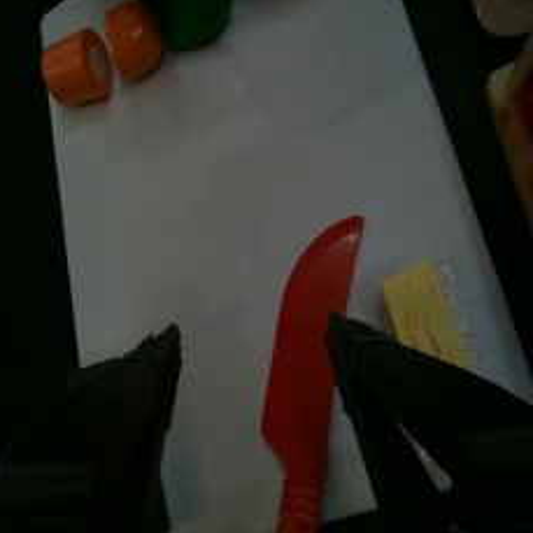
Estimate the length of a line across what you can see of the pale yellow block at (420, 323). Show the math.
True span ≈ 3.6 cm
Opposite edges: (393, 331), (464, 311)
Apparent span = √((464 − 393)² + (331 − 311)²) = 74 px
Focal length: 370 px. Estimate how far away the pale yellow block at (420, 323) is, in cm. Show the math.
Depth = focal length × true span ÷ apparent span = 370 × 3.6 ÷ 74 = 18.0 cm
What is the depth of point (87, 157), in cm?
30.1
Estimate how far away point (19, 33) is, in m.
0.348
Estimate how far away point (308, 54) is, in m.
0.247
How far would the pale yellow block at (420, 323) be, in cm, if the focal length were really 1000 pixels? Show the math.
Depth = focal length × true span ÷ apparent span = 1000 × 3.6 ÷ 74 = 48.6 cm
